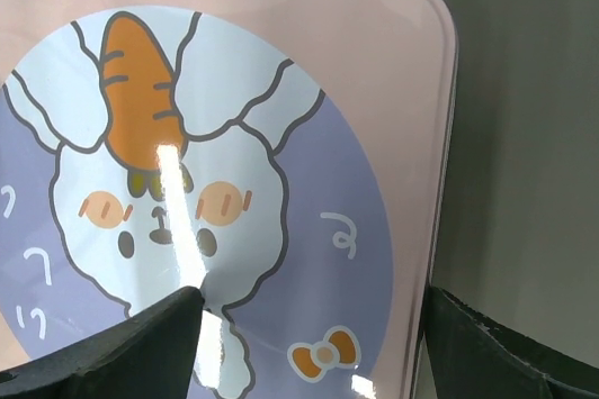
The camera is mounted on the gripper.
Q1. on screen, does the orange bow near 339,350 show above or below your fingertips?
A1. Below

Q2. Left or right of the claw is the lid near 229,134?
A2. Left

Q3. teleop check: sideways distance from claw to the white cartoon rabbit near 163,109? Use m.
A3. 0.046 m left

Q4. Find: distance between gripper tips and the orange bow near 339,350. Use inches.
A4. 0.8 in

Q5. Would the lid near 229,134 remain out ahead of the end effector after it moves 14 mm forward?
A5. Yes

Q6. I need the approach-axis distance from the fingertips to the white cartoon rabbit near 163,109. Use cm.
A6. 3.9 cm

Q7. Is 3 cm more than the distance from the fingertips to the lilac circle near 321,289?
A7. Yes

